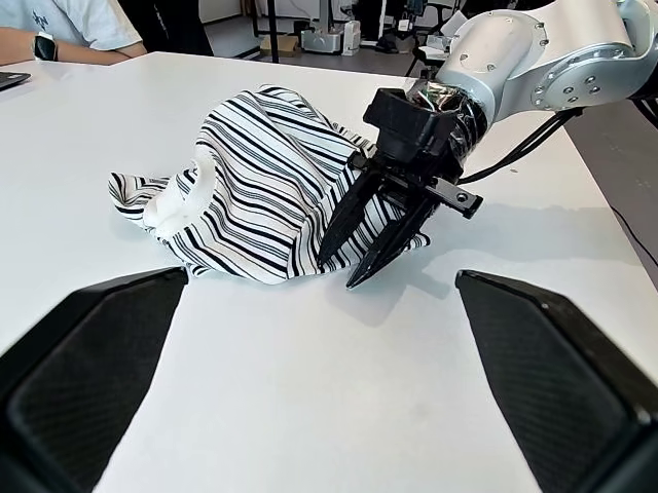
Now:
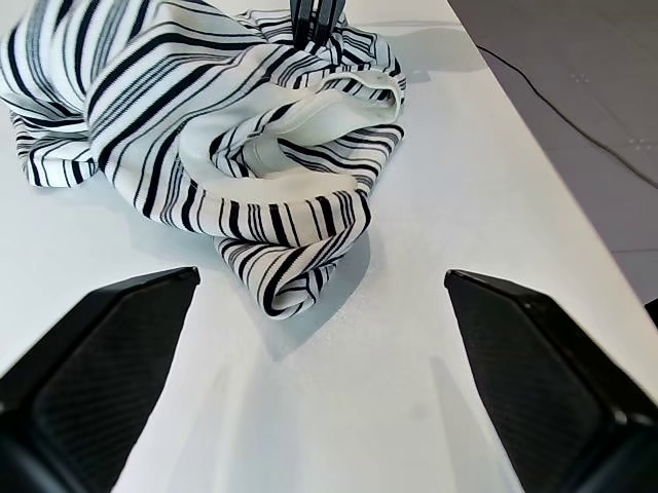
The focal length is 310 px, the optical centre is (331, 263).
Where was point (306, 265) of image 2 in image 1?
moved
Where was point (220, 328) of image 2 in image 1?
[402, 312]
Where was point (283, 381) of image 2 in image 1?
[443, 356]
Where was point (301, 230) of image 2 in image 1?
moved
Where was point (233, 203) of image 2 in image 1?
moved
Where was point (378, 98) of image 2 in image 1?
moved
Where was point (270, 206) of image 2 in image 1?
moved
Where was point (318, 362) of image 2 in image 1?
[467, 353]
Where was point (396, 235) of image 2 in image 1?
hidden
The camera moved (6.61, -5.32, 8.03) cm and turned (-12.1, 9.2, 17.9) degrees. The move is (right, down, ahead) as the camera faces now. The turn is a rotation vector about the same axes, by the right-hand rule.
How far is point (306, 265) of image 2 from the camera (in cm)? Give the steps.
Match in image 1: it moved, so can't triangulate
Estimated depth: about 13.0 cm
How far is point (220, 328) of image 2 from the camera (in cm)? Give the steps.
Match in image 1: (402, 312)
Lens distortion: small
Without the rotation = (402, 312) rotated by (12.1, -9.2, -17.9) degrees = (353, 231)
Disparity in x = 353 - 220 = 133 px
Pixels from centre = 353 - 331 = 22 px
Depth = (focal length * move right - pixels from centre * move ahead) / disparity = (310 * 6.61 - 22 * 8.03) / 133 = (2049.1 - 176.66) / 133 = 1872.44 / 133 = 14.1 cm
